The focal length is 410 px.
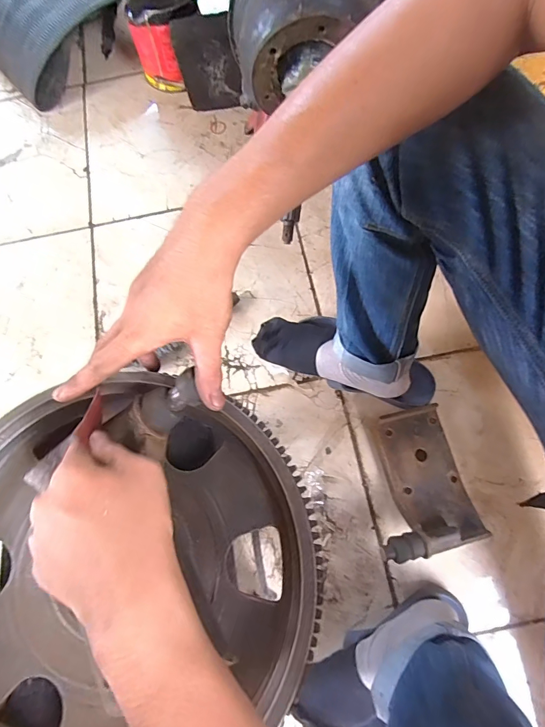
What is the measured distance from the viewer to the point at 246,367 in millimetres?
710

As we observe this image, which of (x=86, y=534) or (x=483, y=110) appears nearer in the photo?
(x=86, y=534)

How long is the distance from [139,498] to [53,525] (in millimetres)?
48

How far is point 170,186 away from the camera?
835mm

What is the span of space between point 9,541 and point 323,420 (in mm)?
463

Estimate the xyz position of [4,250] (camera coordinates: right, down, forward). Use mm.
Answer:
(-531, -224, 789)

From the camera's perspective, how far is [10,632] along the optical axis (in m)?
0.31

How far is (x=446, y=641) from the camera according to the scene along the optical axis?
43.9 centimetres

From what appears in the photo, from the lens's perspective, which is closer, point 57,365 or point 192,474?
point 192,474

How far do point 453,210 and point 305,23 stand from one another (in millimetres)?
291

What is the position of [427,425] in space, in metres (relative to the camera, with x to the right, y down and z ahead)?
(0.245, 0.098, 0.649)

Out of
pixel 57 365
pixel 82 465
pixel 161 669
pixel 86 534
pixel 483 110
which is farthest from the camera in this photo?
pixel 57 365

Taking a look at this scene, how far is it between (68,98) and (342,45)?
0.94 meters

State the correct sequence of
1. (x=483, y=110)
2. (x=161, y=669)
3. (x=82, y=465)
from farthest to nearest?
(x=483, y=110), (x=82, y=465), (x=161, y=669)

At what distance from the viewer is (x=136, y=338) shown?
28.0 centimetres

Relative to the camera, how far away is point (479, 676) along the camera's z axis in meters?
0.38

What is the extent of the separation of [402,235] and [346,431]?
373mm

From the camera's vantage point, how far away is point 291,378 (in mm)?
699

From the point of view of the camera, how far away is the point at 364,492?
636mm

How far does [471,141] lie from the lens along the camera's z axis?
294 millimetres

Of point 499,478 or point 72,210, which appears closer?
point 499,478

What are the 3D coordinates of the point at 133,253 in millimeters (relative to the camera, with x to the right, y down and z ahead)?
(-276, -217, 794)

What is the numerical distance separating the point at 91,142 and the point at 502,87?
84.8cm
